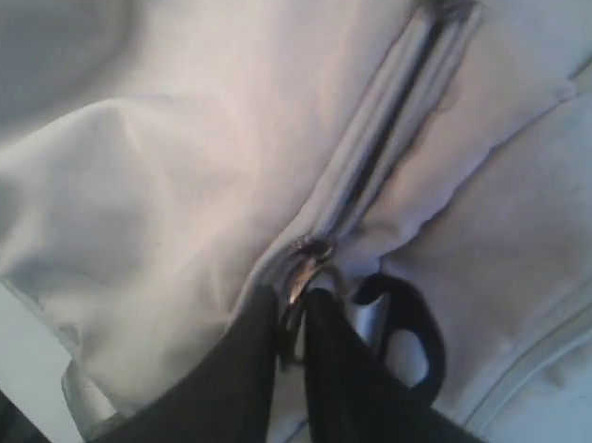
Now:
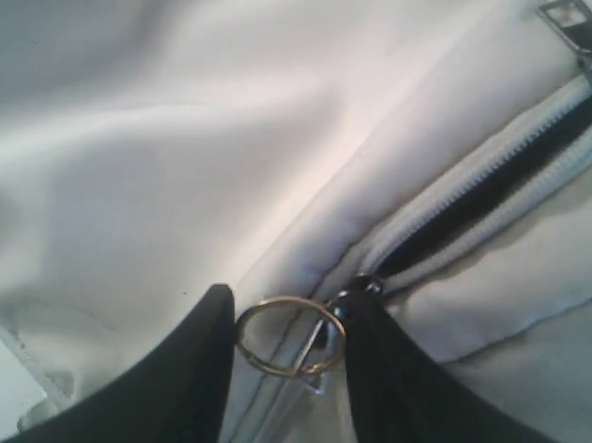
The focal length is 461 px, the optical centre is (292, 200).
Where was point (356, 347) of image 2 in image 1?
on the gripper
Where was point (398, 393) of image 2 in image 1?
on the gripper
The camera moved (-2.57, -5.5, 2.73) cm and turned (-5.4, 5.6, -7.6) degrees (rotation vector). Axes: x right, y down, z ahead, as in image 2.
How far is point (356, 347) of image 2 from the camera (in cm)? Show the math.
In image 1: it moves with the camera, so can't triangulate
Depth ≈ 9.7 cm
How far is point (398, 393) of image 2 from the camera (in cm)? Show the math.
In image 1: it moves with the camera, so can't triangulate
Depth ≈ 7.0 cm
